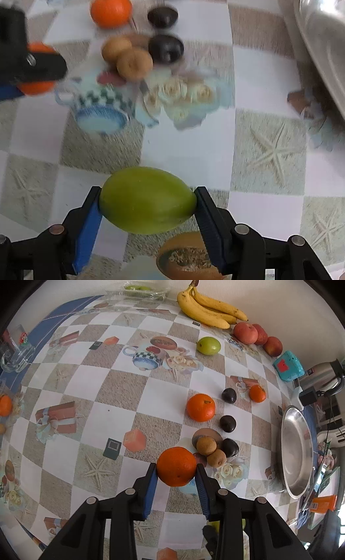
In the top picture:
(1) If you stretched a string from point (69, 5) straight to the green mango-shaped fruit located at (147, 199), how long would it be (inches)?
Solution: Approximately 9.6 inches.
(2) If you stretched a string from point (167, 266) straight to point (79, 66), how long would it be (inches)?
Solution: Approximately 7.1 inches.
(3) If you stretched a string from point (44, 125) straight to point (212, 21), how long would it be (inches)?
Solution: Approximately 7.2 inches.
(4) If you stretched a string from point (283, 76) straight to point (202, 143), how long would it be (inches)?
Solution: Approximately 3.9 inches.
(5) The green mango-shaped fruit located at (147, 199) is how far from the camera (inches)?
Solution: About 3.7 inches.
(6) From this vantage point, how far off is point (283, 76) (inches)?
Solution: Roughly 6.1 inches from the viewpoint.
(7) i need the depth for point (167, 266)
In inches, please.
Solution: It's roughly 4.7 inches from the lens.
